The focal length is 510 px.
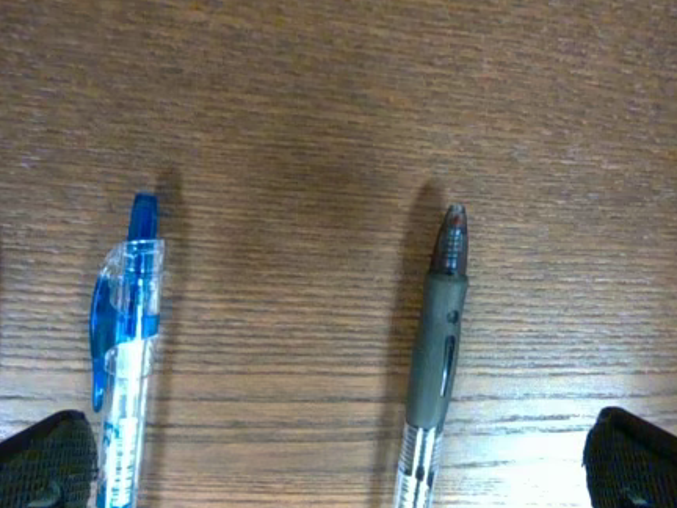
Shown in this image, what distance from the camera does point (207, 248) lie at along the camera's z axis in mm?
126

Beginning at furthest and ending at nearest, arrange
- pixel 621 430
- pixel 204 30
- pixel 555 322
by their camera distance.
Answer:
pixel 555 322
pixel 204 30
pixel 621 430

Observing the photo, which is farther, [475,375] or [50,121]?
[475,375]

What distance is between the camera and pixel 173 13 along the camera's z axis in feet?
0.383

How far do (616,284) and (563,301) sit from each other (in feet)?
0.052

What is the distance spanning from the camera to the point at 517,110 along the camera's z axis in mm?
128

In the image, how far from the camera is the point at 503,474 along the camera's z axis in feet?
0.476

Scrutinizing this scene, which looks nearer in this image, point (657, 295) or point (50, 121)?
point (50, 121)

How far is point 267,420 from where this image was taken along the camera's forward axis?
0.445 ft

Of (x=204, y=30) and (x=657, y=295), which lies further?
(x=657, y=295)

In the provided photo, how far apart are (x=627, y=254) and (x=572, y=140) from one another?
3.6 centimetres

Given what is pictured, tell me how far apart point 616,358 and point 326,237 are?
9.0cm

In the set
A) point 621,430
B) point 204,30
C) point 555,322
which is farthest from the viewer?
point 555,322

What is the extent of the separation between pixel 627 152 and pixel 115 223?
0.433 feet

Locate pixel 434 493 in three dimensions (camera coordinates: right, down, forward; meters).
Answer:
(0.028, 0.068, 0.144)

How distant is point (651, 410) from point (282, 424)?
10.7cm

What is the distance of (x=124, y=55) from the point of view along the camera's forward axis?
0.385ft

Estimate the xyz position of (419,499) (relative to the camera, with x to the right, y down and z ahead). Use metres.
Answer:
(0.021, 0.065, 0.133)

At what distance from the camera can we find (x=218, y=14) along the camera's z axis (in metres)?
0.118

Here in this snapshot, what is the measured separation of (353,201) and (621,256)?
0.076 meters

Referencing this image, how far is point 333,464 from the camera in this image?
0.458 ft

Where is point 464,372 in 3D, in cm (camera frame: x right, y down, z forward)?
(3.5, 3.2, 13.8)

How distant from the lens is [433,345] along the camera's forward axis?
125 mm
